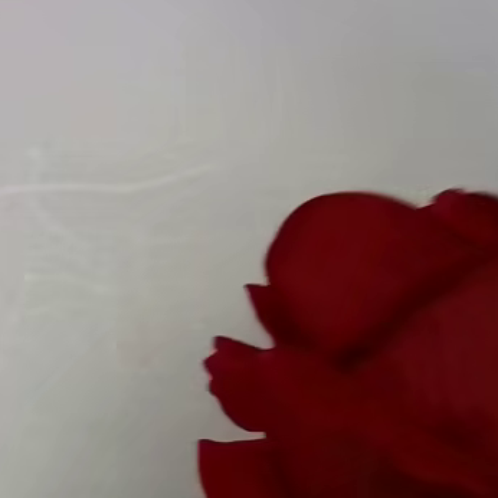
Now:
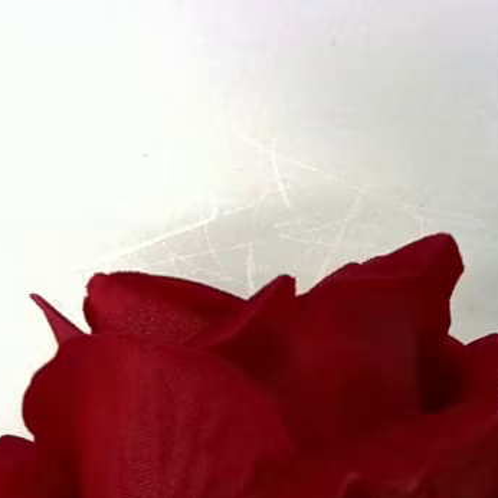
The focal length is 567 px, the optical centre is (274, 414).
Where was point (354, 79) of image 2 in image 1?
[386, 38]
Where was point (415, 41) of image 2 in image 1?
[439, 8]
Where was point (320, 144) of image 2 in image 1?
[354, 93]
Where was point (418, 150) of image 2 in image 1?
[439, 104]
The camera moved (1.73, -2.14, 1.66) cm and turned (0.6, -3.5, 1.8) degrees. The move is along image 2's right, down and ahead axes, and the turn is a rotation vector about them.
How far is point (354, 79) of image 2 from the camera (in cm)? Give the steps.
In image 1: (386, 38)
Lens distortion: too large to triangulate
Depth by eye ≈ 13.5 cm
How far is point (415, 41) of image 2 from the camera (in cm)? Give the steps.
In image 1: (439, 8)
Lens distortion: too large to triangulate
Depth by eye ≈ 13.6 cm
